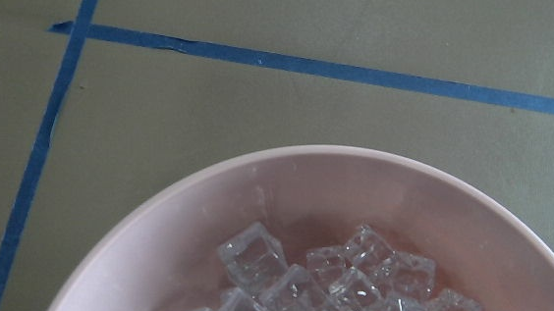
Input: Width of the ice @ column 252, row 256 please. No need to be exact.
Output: about 1 inch
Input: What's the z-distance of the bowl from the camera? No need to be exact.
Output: about 7 inches
